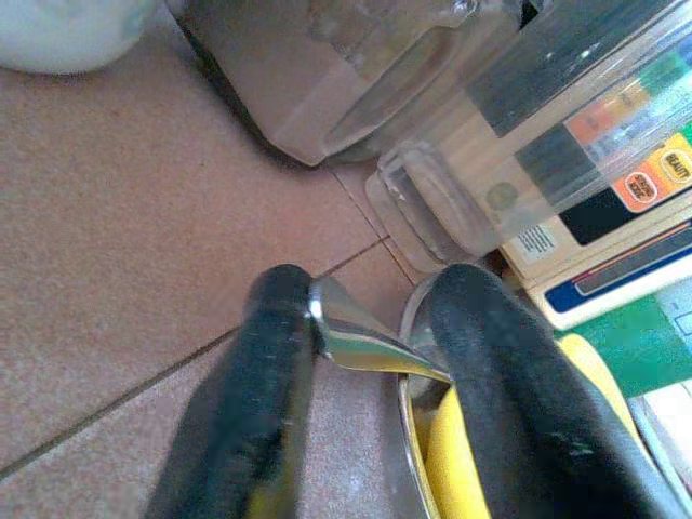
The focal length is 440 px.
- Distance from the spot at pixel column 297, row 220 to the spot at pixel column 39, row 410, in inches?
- Somewhere around 4.6 inches.
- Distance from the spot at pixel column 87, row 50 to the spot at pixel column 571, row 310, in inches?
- Somewhere around 11.4 inches.
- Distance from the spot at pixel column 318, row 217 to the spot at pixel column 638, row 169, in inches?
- Somewhere around 7.1 inches.
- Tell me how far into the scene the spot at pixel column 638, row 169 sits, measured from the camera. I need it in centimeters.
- About 23.7 centimeters.
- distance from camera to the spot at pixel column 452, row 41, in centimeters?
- It's about 16.1 centimeters away.
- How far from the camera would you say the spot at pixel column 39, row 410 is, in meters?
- Depth: 0.094 meters.
